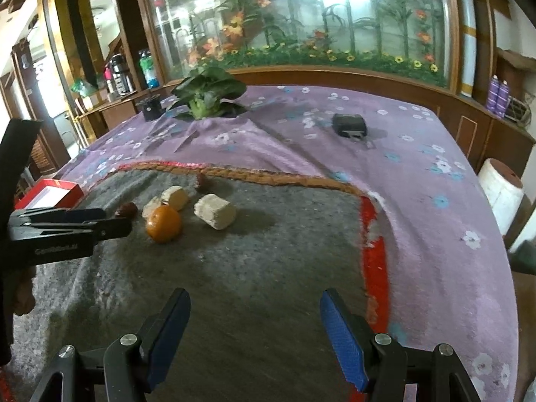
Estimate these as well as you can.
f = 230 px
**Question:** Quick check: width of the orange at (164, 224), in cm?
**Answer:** about 3.3 cm

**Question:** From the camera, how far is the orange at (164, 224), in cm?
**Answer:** about 19.2 cm

